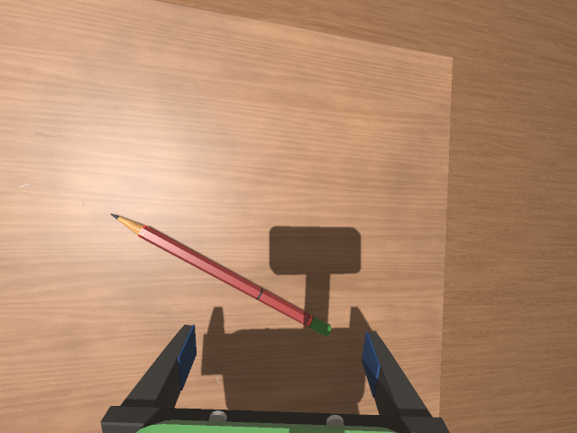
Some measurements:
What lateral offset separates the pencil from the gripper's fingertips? left by 33 mm
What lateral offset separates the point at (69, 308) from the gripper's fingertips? left by 115 mm
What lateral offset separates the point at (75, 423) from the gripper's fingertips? left by 112 mm
